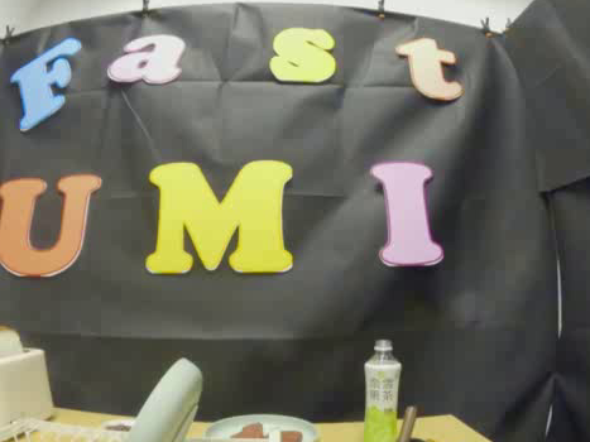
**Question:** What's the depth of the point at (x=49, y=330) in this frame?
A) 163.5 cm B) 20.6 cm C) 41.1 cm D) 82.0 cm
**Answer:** D) 82.0 cm

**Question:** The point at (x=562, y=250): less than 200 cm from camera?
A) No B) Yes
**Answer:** B) Yes

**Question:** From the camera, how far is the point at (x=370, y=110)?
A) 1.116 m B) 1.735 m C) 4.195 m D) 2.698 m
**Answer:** A) 1.116 m

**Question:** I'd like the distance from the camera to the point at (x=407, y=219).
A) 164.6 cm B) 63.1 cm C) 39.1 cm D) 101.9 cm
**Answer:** D) 101.9 cm

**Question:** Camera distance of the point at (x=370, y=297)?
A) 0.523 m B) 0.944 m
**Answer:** B) 0.944 m

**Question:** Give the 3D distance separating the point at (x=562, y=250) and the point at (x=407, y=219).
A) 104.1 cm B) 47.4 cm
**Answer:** B) 47.4 cm

